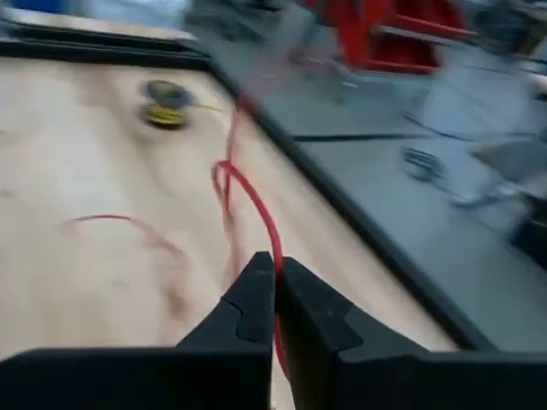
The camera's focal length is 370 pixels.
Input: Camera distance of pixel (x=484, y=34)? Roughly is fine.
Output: ~448 centimeters
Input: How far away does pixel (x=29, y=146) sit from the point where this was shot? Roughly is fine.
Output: ~34 centimeters
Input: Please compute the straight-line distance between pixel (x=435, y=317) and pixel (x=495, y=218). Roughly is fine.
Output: ~235 centimeters
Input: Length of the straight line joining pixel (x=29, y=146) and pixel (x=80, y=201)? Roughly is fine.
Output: ~9 centimeters
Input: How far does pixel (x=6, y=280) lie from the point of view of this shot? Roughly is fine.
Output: ~24 centimeters
